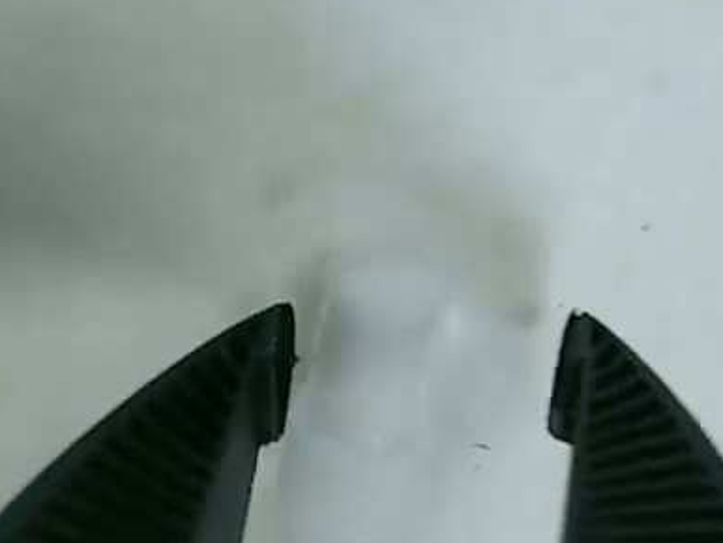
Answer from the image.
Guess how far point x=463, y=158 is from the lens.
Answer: about 14.0cm
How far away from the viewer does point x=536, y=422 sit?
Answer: about 16.2cm
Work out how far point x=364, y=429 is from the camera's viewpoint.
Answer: about 16.3cm
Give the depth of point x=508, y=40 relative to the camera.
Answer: about 13.1cm
